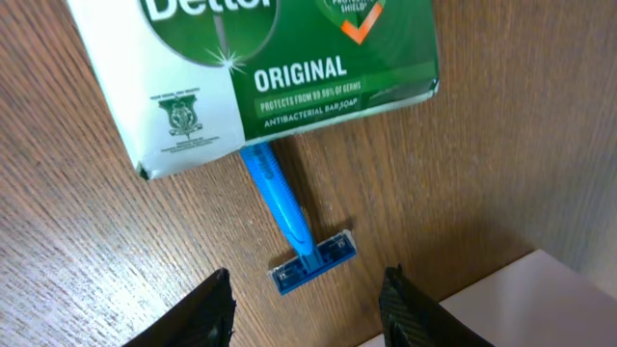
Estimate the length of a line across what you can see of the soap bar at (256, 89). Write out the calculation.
Real size ≈ 8.7 cm
Opposite edges: (102, 89), (437, 89)
Size in the image = 437 - 102 = 335 px
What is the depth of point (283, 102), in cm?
7.4
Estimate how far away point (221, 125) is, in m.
0.07
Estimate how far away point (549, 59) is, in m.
0.15
